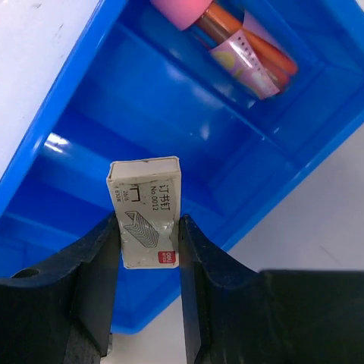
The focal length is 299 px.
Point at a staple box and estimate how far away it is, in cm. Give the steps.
Position in the image: (146, 212)
Opposite edges: (115, 212), (180, 212)
Span in pixels = 180 - 115 = 65 px
Real span ≈ 2.8 cm
Depth = focal length × real span / span in pixels = 299 × 2.8 / 65 = 12.9 cm
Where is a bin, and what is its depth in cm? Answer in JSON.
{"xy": [139, 98], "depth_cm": 26.0}
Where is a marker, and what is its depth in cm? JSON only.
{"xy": [246, 54], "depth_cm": 21.3}
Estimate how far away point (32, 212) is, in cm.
25.1
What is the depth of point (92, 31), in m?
0.15
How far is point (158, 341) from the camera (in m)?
0.42
